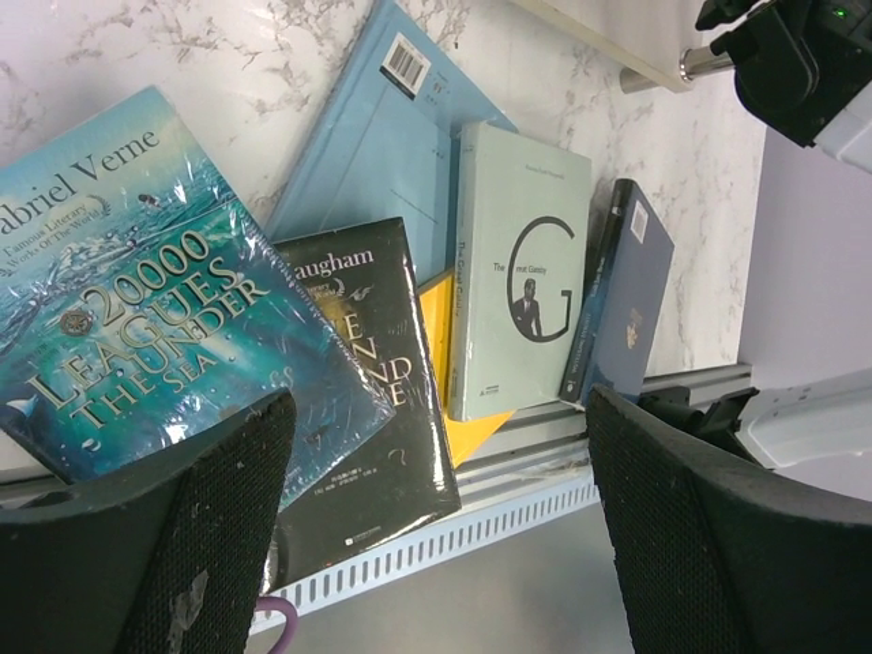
After giving the photo a quarter turn to the right, is the gripper above or below the navy book at (x=643, y=255)? Return JSON.
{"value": "above"}
Which of the light blue book at (x=376, y=160) or the black book at (x=594, y=296) leaves more empty space between itself and the top of the image? Return JSON.
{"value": "the black book"}
Compared with the left side of the image, does the right side show more or less of the navy book at (x=643, y=255)? Return JSON.
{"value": "more"}
If this photo were rotated 90 degrees counterclockwise, would the light blue book at (x=376, y=160) end up below or above the black book at (x=594, y=296)? Return JSON.
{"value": "below"}
If the black book at (x=594, y=296) and the light blue book at (x=376, y=160) were packed into a tray keeping their left-to-right order from the photo, which end would the black book at (x=594, y=296) go in, left or right? Return JSON.
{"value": "right"}
